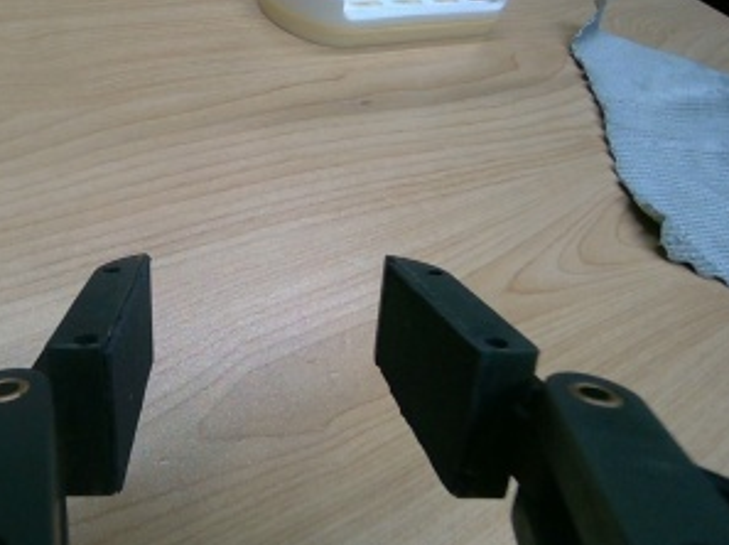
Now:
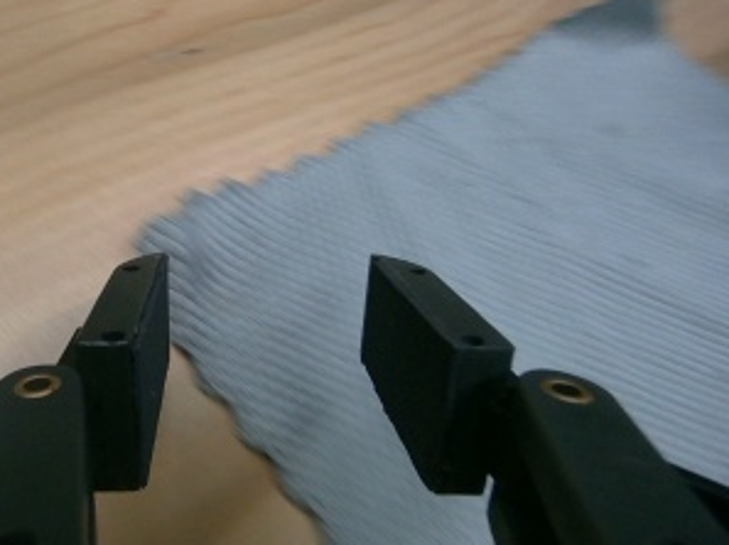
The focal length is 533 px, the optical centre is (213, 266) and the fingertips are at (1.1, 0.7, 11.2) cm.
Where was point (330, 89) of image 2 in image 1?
[459, 139]
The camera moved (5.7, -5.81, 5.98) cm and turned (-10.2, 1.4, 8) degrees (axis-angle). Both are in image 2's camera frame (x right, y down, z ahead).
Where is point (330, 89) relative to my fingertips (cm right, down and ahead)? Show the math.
In image 1: (459, 139)
Lens distortion: small
Corrected for the turn = (459, 139) rotated by (10.2, -1.4, -8) degrees = (431, 0)
Parallax in x = 431 − 330 = 101 px
Pixels from centre = 431 − 213 = 218 px
Depth = (focal length × move right − pixels from centre × move ahead) ÷ parallax = (533 × 5.7 − 218 × 5.98) ÷ 101 = (3038.1 − 1303.64) ÷ 101 = 1734.46 ÷ 101 = 17.2 cm
Right of the camera = (x − centre x) × depth ÷ focal length = (330 − 213) × 17.2 ÷ 533 = 3.8 cm
Down from the camera = (y − centre y) × depth ÷ focal length = (89 − 266) × 17.2 ÷ 533 = -5.7 cm
From the fingertips = (right, down, depth) − fingertips = (3.8, -5.7, 17.2) − (1.1, 0.7, 11.2) = (2.7, -6.4, 6.0) cm
Between the fingers? no
